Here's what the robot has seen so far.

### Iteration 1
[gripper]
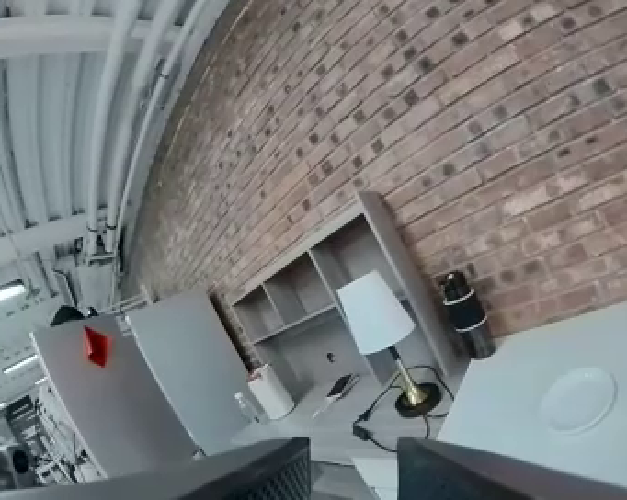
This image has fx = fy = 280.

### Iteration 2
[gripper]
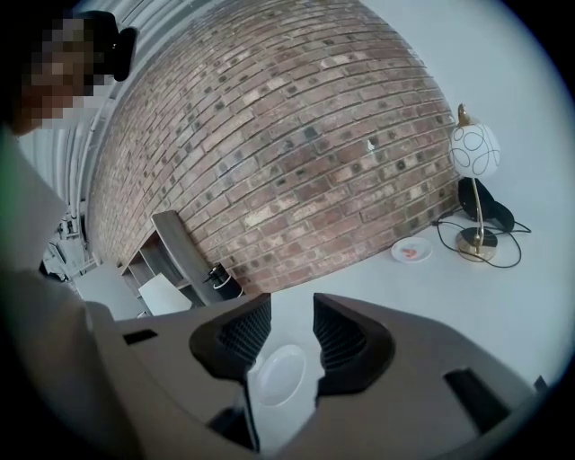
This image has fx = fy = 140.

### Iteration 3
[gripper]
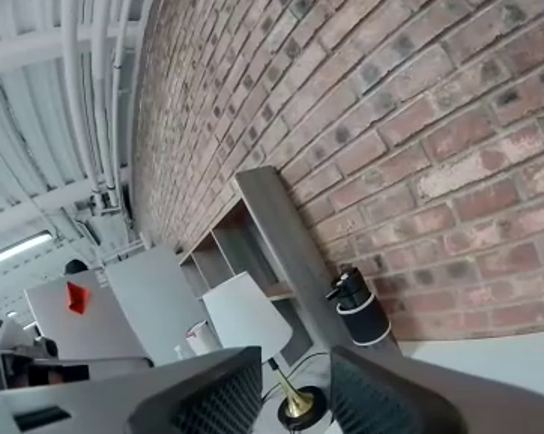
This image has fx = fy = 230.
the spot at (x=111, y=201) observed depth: 257 cm
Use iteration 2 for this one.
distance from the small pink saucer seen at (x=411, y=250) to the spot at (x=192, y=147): 94 cm
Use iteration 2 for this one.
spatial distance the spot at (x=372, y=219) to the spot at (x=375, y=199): 8 cm
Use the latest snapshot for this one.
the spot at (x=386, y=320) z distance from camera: 41 cm
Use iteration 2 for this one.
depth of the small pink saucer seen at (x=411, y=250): 40 cm
